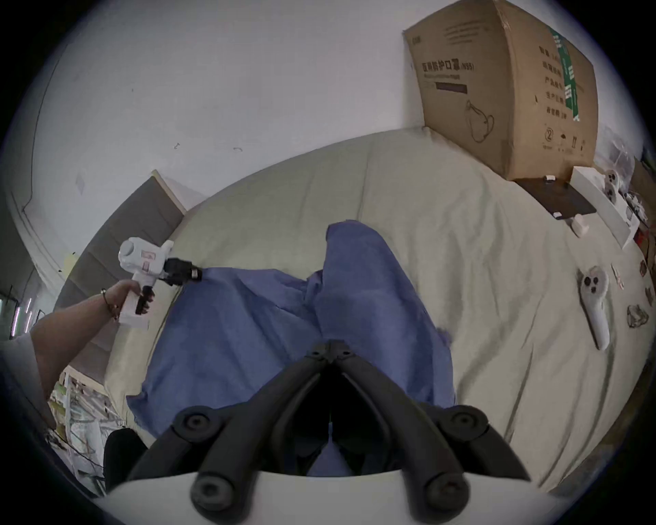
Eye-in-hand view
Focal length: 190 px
Prompt: What's the camera depth reading for the spot at x=378, y=253 in millimetres? Digits only.
Response: 274

Prompt: which is deeper the spot at x=492, y=286 or the spot at x=427, y=247
Response: spot at x=427, y=247

Prompt: I'd like the distance from the camera to the spot at x=431, y=198. Answer in millimetres. Digits only.
Response: 348

Prompt: How far is the spot at x=431, y=198 from the spot at x=492, y=286 in millimetres? Digits only.
Response: 222

Prompt: If you measured from the camera, how much farther would the spot at x=271, y=319 be than the spot at x=318, y=309 in millimetres? Digits only.
Response: 39

Prompt: depth of the spot at x=385, y=220
Answer in millimetres. Digits only.
Response: 346

